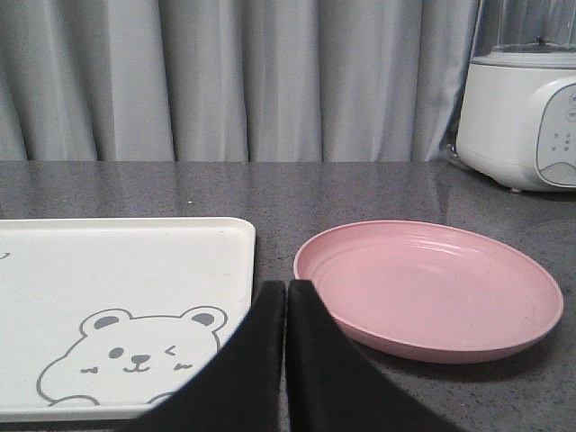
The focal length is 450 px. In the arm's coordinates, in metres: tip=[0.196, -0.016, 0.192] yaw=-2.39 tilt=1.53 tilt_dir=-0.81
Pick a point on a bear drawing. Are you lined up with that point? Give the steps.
Bear drawing: pixel (129, 359)
Where the gripper would land if lowered straight down: below the picture
Offset right in the picture ≈ -0.103 m
Offset up in the picture ≈ 0.129 m
Picture right, in the arm's axes = (cos(yaw), sin(yaw)) = (cos(-2.39), sin(-2.39)) = (-0.731, -0.683)
Picture up, in the arm's axes = (-sin(yaw), cos(yaw)) = (0.683, -0.731)
Move = offset right · picture right + offset up · picture up = -0.103 · (-0.731, -0.683) + 0.129 · (0.683, -0.731) = (0.163, -0.024) m
Goal = tip + move = (0.196, -0.016) + (0.163, -0.024) = (0.359, -0.040) m
Distance to move = √(0.163² + (-0.024)²) = 0.165 m
Lined up (within 0.02 m)? 0.165 ≥ 0.02, so no
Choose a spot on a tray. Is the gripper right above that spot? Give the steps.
Tray: pixel (119, 306)
Where the gripper would land if lowered straight down: below the picture
Offset right in the picture ≈ -0.130 m
Offset up in the picture ≈ 0.189 m
Picture right, in the arm's axes = (cos(yaw), sin(yaw)) = (cos(-2.39), sin(-2.39)) = (-0.731, -0.683)
Picture up, in the arm's axes = (-sin(yaw), cos(yaw)) = (0.683, -0.731)
Move = offset right · picture right + offset up · picture up = -0.130 · (-0.731, -0.683) + 0.189 · (0.683, -0.731) = (0.224, -0.049) m
Goal = tip + move = (0.196, -0.016) + (0.224, -0.049) = (0.420, -0.065) m
Distance to move = √(0.224² + (-0.049)²) = 0.229 m
Lined up (within 0.02 m)? 0.229 ≥ 0.02, so no
